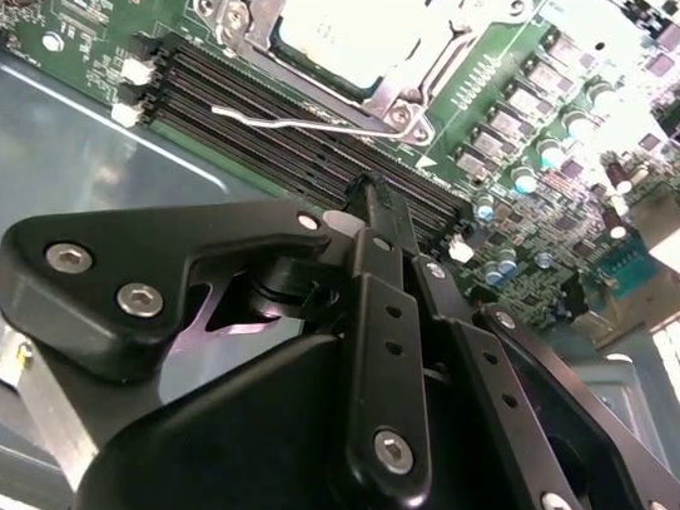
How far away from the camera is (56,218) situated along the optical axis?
80 mm

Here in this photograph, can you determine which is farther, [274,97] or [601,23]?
[274,97]

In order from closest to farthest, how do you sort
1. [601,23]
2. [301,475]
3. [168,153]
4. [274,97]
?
[301,475], [601,23], [274,97], [168,153]

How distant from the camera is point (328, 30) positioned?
0.170 metres

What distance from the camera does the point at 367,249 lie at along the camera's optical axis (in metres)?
0.117

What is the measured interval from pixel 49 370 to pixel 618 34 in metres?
0.187

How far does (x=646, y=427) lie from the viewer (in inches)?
7.01

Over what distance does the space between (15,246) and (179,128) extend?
152mm

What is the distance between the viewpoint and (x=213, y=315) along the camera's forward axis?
0.108 meters

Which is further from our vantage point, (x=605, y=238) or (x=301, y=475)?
(x=605, y=238)

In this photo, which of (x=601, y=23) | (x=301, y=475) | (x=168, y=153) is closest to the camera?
(x=301, y=475)

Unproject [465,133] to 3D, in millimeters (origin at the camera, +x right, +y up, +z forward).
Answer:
(50, 48, 196)

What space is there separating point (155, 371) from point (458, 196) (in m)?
0.166

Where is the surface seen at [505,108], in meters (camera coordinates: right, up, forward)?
(0.062, 0.055, 0.184)

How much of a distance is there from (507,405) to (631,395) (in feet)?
0.439

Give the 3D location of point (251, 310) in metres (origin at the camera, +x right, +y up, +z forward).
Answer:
(-0.020, -0.012, 0.114)

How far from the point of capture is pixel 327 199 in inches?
8.86

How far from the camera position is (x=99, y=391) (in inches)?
2.77

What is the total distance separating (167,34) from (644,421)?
0.745 ft

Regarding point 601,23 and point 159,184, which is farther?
point 159,184

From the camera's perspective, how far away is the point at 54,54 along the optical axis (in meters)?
0.202

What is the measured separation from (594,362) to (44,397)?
0.201 m

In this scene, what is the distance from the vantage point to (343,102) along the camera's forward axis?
0.624 feet
